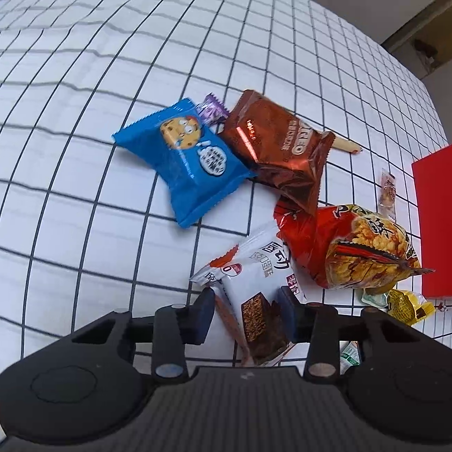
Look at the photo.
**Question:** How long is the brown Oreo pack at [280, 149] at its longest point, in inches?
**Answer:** ~3.3 in

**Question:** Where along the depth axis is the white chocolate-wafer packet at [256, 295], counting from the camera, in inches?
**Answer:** ~5.6 in

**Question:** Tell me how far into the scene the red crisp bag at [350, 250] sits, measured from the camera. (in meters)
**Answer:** ~0.134 m

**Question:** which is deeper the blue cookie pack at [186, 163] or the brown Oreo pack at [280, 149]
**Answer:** The brown Oreo pack

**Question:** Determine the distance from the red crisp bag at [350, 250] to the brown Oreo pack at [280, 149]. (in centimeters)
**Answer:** ~8.4 cm

